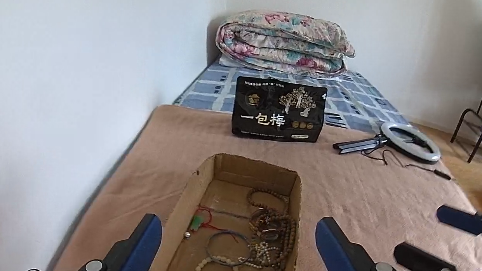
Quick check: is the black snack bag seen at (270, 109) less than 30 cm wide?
yep
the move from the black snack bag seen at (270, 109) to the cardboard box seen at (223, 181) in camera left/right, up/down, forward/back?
left 10.9 cm / down 16.1 cm / back 11.6 cm
